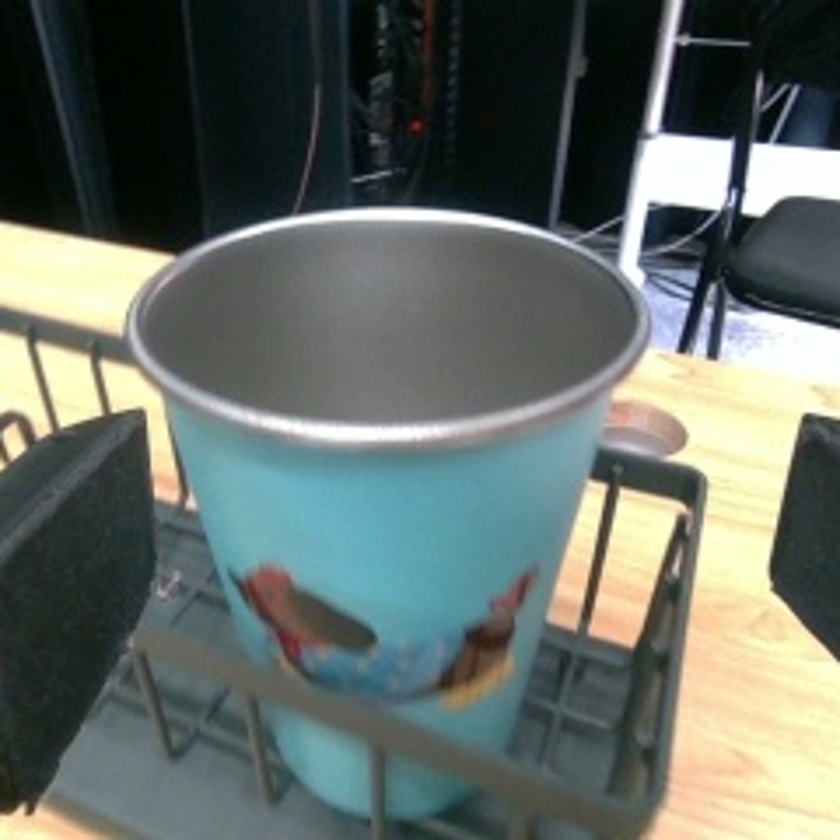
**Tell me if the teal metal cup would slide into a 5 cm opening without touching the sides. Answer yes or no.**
no

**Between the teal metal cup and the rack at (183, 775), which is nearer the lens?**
the teal metal cup

